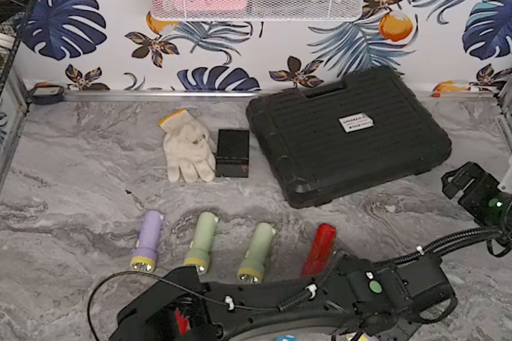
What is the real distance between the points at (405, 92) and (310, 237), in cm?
42.2
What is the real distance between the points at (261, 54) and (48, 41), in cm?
49.0
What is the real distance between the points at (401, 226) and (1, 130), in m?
0.924
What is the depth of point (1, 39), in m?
0.839
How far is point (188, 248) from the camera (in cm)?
96.3
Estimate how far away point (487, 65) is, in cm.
123.0
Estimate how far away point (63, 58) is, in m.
1.208
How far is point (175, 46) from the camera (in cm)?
118.2
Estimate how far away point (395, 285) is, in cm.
63.5
